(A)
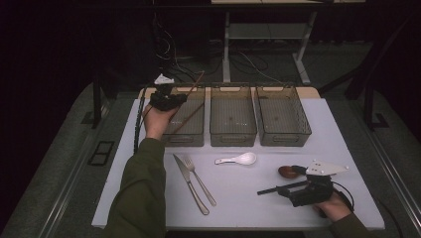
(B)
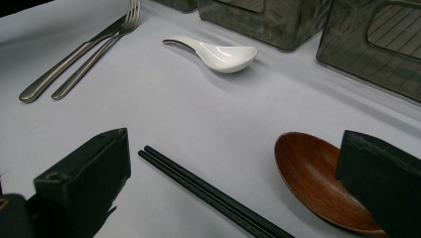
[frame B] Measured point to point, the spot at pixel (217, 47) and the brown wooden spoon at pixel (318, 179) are 15.6 centimeters apart.
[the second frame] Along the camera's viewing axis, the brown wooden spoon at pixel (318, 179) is 12.3 centimeters out.
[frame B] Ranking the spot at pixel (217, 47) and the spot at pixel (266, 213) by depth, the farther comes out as the spot at pixel (217, 47).
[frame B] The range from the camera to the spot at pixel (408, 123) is 14.7 centimeters.
